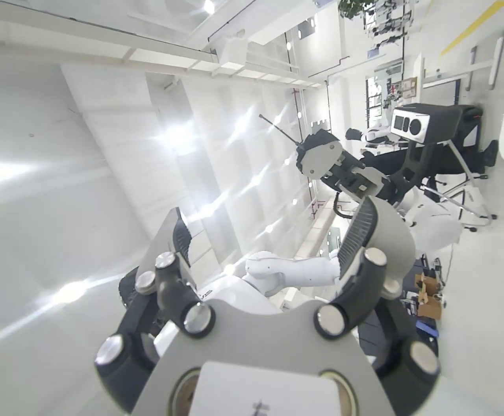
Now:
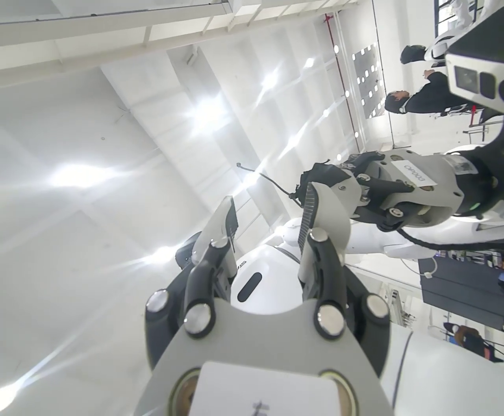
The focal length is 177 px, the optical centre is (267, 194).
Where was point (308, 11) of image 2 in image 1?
[281, 82]
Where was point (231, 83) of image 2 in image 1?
[205, 117]
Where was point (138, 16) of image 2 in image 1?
[124, 36]
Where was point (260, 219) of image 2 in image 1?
[210, 254]
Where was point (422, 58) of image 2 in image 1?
[359, 139]
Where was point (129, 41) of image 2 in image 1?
[106, 52]
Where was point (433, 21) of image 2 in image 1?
[365, 116]
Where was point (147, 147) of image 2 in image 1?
[91, 156]
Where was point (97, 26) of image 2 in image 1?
[74, 30]
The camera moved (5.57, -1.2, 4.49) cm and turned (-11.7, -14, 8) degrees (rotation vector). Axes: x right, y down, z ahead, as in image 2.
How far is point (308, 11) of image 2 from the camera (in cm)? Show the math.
Same point in image 1: (281, 82)
Lens distortion: small
Without the rotation = (281, 82) rotated by (11.7, 14, -8) degrees = (310, 11)
Parallax in x = 310 - 308 = 2 px, too small to triangulate
Estimated depth ≈ 577.0 cm
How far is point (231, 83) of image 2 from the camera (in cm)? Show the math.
Same point in image 1: (205, 117)
Lens distortion: small
Without the rotation = (205, 117) rotated by (11.7, 14, -8) degrees = (234, 83)
Parallax in x = 234 - 231 = 3 px, too small to triangulate
Estimated depth ≈ 516.0 cm
